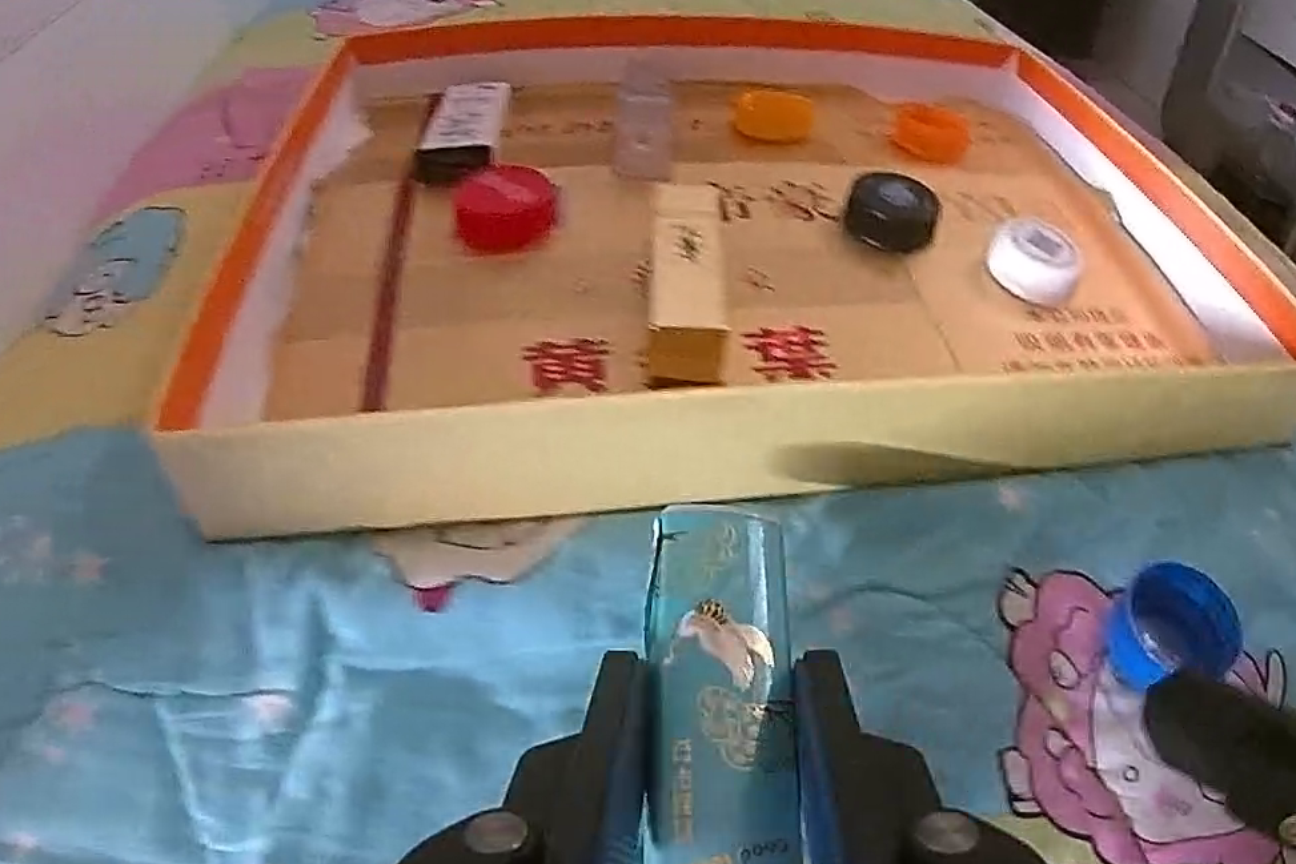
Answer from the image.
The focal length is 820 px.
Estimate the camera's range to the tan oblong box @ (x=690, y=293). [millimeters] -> I'd say 188 millimeters.
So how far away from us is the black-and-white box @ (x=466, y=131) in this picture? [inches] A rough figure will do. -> Its depth is about 10 inches.
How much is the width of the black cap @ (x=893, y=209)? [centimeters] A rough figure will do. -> That'd be about 3 centimeters.
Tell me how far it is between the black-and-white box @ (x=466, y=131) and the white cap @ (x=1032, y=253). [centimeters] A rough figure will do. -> The distance is about 18 centimeters.
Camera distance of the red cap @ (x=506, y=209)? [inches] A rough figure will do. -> 8 inches.
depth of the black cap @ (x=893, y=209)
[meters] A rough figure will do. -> Looks like 0.23 meters.
